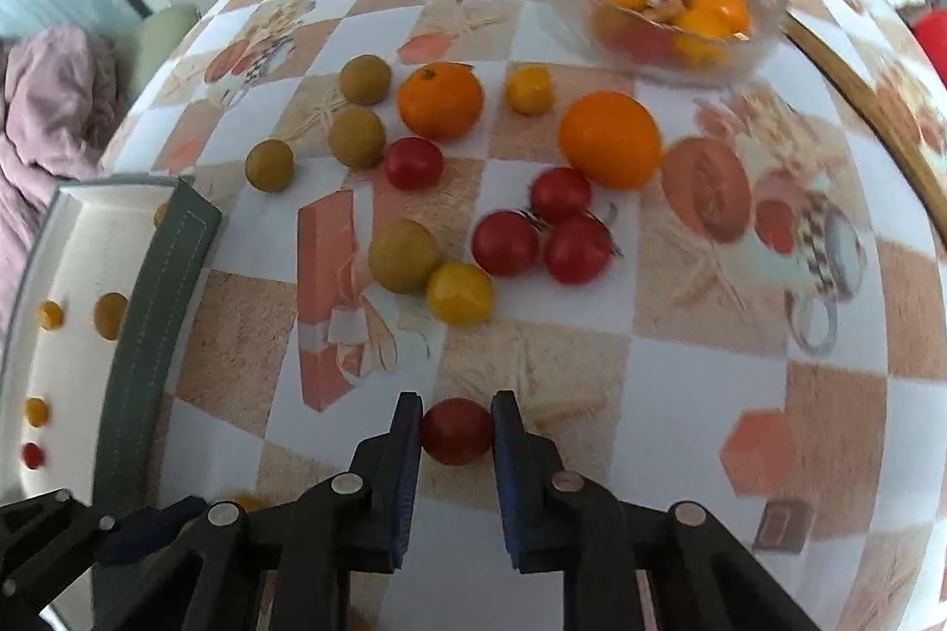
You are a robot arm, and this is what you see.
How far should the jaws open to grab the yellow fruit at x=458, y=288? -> Roughly 22 millimetres.
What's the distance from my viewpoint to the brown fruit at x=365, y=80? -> About 174 millimetres.
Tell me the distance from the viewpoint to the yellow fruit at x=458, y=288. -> Looks like 130 millimetres.
